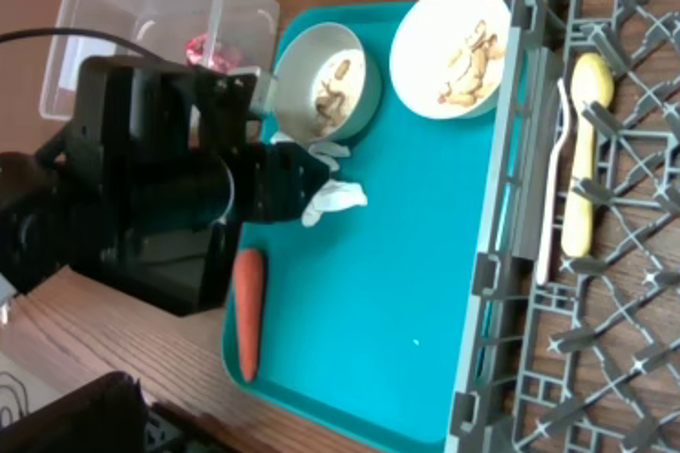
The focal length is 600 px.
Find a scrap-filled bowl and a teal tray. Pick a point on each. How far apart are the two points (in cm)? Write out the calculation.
Scrap-filled bowl: pixel (326, 70), depth ~ 62.2 cm
Teal tray: pixel (366, 298), depth ~ 56.6 cm
Gap in the image plane ~ 23.4 cm
Depth gap = 62.2 - 56.6 = 5.6 cm
Straight-line distance = sqrt(gap in the image plane**2 + depth gap**2) = sqrt(23.4**2 + 5.6**2) = 24.1 cm
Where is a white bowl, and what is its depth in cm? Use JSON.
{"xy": [432, 83], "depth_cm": 54.8}
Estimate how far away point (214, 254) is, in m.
0.652
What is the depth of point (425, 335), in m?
0.528
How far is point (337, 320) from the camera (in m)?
0.581
